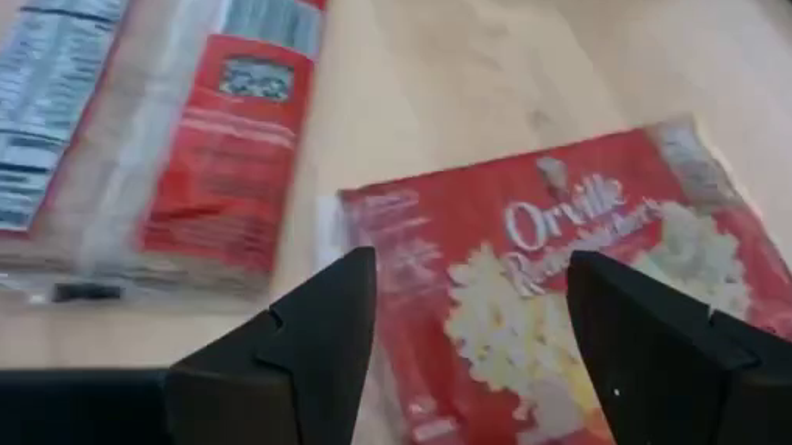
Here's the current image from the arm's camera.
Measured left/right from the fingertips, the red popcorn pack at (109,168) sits 10.4 cm left.
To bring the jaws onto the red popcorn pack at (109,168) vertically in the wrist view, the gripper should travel 0.6 cm up.
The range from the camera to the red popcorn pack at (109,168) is 14.9 cm.
